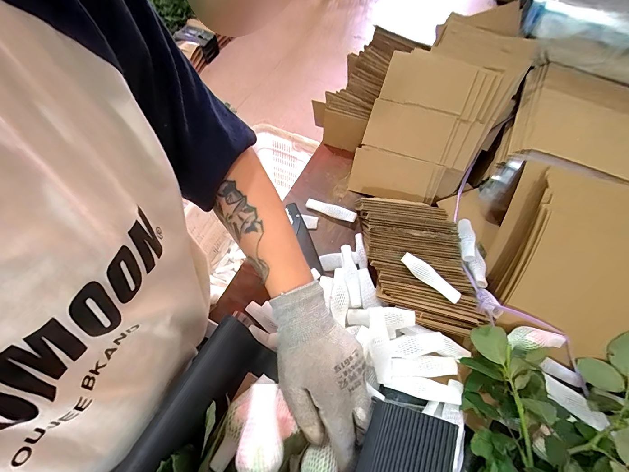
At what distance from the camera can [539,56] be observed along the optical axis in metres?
0.528

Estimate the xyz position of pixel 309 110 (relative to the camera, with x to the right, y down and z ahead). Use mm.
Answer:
(-37, -973, 2368)

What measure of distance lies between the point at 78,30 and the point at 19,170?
78 millimetres

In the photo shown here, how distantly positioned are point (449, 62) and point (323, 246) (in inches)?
15.69

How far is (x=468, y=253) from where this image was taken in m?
0.469

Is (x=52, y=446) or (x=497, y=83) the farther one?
(x=497, y=83)

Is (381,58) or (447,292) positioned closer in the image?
(447,292)

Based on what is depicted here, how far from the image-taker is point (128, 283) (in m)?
0.204

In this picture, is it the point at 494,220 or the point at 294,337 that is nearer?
the point at 294,337

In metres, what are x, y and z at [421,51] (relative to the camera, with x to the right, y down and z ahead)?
(0.202, -0.348, 0.576)

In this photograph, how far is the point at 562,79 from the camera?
1.688ft

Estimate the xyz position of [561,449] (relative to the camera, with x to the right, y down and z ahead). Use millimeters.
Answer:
(267, 231, 329)

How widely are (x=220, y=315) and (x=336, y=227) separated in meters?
0.243

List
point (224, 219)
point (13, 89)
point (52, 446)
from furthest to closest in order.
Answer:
point (224, 219) → point (52, 446) → point (13, 89)

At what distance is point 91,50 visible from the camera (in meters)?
0.160

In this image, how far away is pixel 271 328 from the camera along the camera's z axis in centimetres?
43.4

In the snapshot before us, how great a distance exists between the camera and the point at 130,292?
0.209 meters

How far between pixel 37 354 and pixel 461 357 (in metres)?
0.426

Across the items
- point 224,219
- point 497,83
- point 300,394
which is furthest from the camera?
point 497,83

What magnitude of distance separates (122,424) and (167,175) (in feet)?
0.638

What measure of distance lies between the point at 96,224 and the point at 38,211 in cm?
2.9

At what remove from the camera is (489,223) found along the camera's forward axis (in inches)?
20.94

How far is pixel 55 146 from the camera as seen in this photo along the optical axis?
15.2 centimetres
